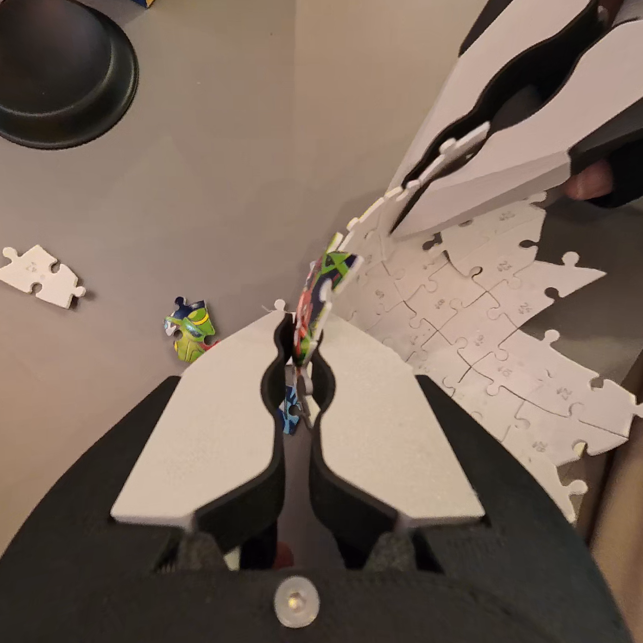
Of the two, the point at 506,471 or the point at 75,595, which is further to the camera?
the point at 506,471

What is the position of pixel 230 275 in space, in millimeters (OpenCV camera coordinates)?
(-49, -23, 197)

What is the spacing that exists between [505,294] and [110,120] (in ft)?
0.731

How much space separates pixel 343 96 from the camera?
0.227m

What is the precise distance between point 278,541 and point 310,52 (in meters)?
0.271

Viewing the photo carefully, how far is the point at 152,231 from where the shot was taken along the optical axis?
0.196 metres

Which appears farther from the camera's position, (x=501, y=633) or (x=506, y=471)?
(x=506, y=471)

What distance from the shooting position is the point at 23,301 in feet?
0.592

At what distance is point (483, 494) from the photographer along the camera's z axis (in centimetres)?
6.6

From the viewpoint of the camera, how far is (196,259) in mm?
197

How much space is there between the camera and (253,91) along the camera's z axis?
0.221 m

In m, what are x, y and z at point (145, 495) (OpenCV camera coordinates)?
(-0.031, 0.031, 0.062)

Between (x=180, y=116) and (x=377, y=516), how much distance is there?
22.8 cm

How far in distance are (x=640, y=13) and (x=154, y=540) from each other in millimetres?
205

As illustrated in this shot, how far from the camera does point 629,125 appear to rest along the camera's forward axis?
119mm

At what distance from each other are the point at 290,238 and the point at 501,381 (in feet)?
0.413

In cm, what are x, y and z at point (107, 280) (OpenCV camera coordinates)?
(-11.2, -2.1, 18.8)

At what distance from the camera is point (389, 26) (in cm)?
24.0

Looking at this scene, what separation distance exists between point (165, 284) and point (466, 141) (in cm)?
15.0

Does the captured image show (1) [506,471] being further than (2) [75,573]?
Yes

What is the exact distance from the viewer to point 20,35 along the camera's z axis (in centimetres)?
19.5
